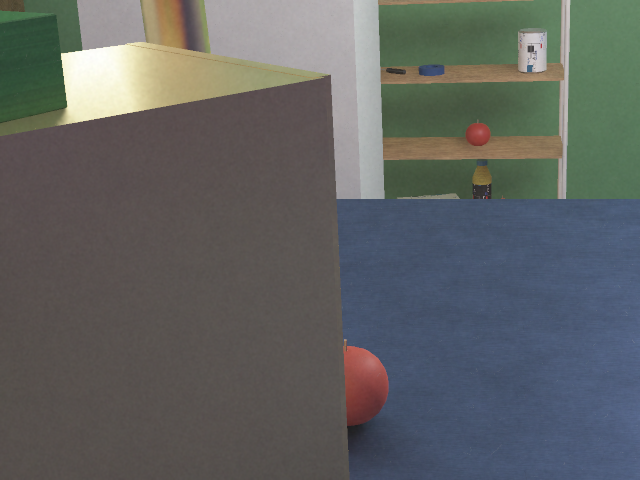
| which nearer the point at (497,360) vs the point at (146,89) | the point at (146,89) |
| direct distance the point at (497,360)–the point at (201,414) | 15.5 inches |
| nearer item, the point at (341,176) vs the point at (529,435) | the point at (529,435) |
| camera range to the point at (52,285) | 26.1 inches |
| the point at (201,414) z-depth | 29.6 inches |
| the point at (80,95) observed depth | 28.8 inches |
